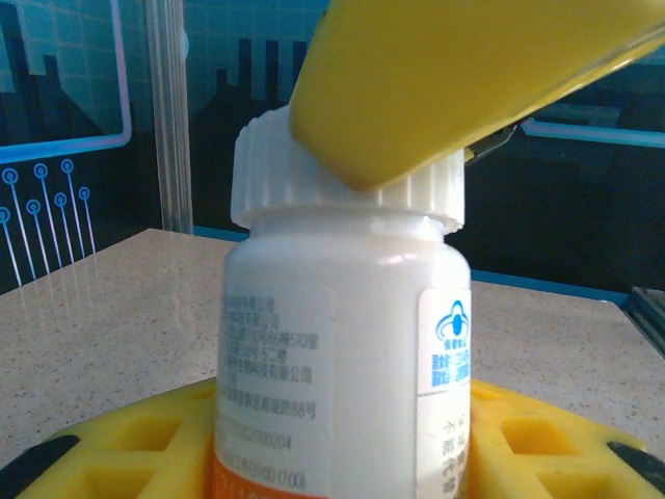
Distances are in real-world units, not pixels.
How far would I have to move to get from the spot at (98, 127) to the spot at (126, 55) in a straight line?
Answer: around 11.6 centimeters
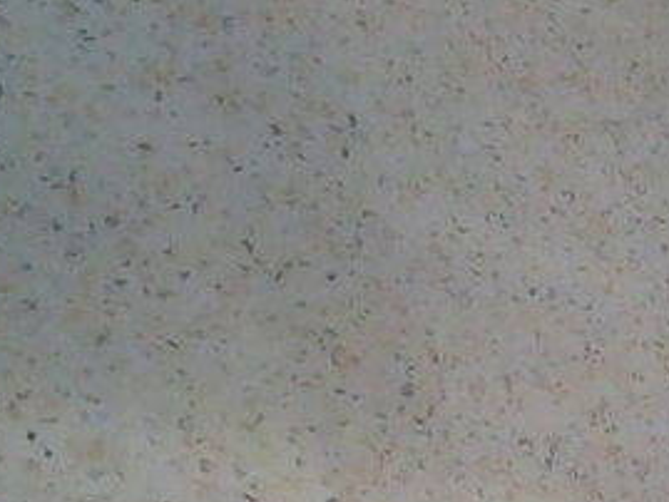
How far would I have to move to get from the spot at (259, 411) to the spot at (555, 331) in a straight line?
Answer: around 11.1 centimeters
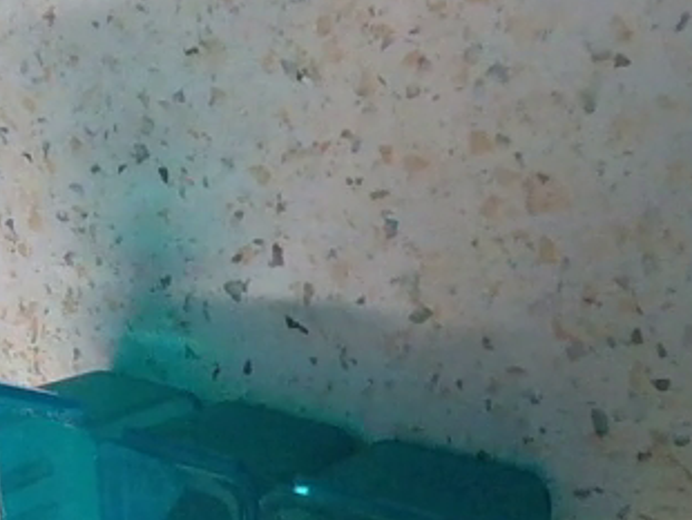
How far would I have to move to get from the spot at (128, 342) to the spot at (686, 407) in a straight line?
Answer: around 9.1 centimeters
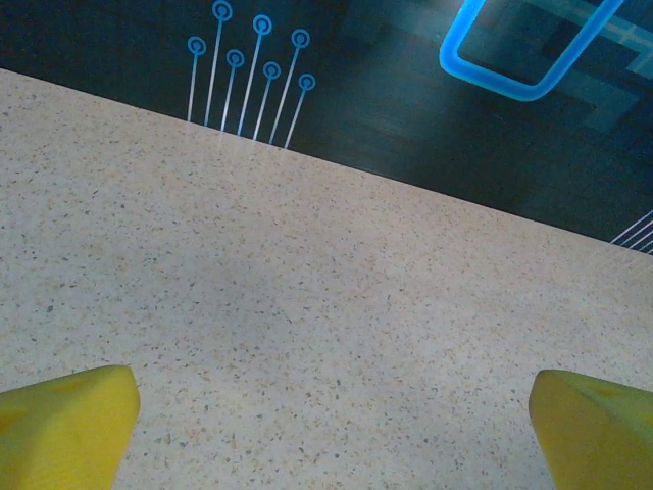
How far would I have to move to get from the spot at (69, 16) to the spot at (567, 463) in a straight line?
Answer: around 47.0 centimeters
